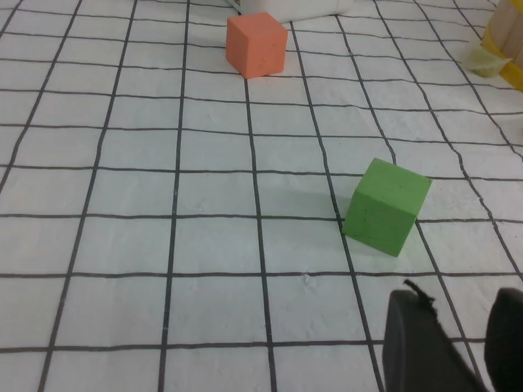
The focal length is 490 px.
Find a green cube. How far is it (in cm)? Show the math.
Location: (387, 207)
Endpoints: (369, 246), (401, 167)
Apparent span = √((401 - 369)² + (246 - 167)²) = 85 px
Physical span ≈ 4.7 cm
Distance from the camera = focal length · physical span / apparent span = 490 · 4.7 / 85 = 27.1 cm
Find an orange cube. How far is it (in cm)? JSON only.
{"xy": [256, 44], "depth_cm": 37.0}
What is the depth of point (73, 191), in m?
0.280
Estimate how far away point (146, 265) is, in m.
0.249
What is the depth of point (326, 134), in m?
0.349
